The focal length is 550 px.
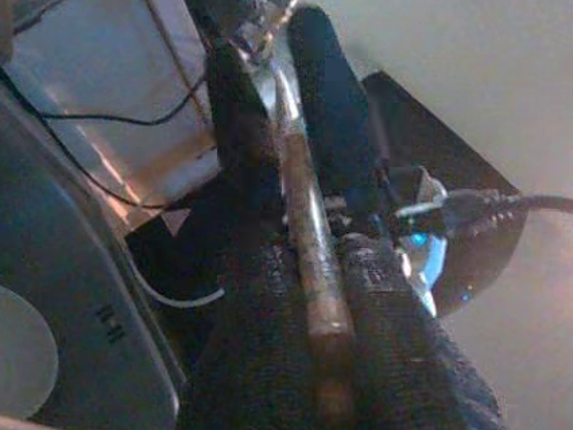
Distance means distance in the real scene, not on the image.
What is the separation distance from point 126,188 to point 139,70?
22.1cm

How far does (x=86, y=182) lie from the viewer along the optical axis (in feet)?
2.378

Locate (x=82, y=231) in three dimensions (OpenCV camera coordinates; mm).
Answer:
(-235, 20, 610)

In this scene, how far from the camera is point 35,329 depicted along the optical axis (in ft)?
1.781

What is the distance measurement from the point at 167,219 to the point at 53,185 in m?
0.154

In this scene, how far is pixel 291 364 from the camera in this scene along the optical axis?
64 millimetres

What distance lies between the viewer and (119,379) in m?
0.540

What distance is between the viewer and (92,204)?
2.243 ft

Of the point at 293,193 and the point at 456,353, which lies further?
the point at 293,193

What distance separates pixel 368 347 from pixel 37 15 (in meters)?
0.533

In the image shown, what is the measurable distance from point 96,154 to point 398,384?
2.498ft

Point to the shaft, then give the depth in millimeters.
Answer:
[322,318], 70 millimeters

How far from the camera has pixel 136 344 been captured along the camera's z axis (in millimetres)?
563

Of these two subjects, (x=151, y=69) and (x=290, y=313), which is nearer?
(x=290, y=313)

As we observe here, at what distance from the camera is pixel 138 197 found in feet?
2.869

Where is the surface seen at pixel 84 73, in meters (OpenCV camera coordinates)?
(-0.249, -0.173, 0.649)

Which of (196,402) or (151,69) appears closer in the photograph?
(196,402)

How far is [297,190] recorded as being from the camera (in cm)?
9.9
